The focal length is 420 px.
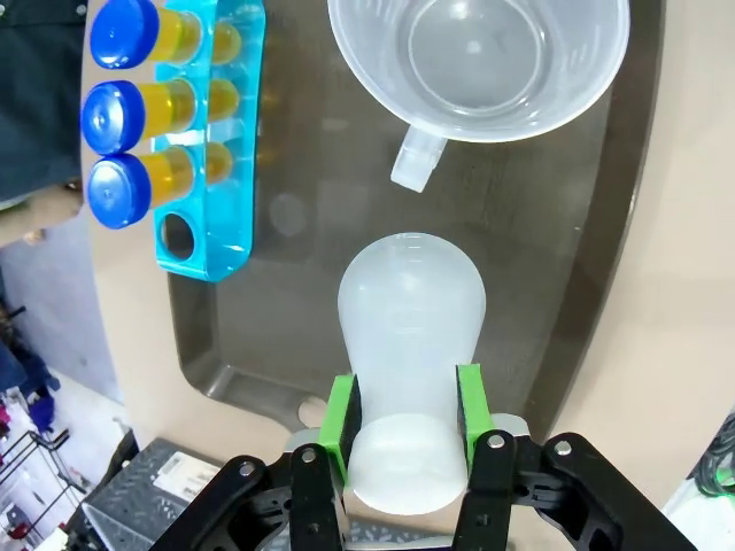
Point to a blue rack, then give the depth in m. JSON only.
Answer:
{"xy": [232, 218], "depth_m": 0.246}

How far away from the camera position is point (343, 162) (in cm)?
24.6

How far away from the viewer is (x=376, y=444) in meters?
0.112

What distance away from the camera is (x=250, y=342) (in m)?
0.318

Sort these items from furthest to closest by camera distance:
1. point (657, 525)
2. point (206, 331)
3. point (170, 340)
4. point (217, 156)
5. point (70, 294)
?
point (70, 294) > point (170, 340) > point (206, 331) > point (217, 156) > point (657, 525)

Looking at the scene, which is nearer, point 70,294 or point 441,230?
point 441,230

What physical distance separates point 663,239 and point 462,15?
7.31 inches

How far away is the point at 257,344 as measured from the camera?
1.042 feet

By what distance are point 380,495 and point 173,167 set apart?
0.574 ft

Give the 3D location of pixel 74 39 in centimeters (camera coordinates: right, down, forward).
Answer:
(-31.0, -25.5, 30.4)

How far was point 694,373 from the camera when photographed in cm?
24.9

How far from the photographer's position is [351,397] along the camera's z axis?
134 mm

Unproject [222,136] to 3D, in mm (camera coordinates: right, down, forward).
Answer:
(-83, -83, 217)

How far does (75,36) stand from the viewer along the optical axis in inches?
11.93

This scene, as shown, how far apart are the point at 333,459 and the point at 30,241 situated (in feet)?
7.426

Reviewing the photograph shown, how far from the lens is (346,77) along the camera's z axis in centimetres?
22.5

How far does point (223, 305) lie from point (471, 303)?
0.200 m

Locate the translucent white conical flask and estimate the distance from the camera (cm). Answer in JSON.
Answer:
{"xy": [412, 311], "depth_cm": 17.5}

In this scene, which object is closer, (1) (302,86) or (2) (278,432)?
(1) (302,86)
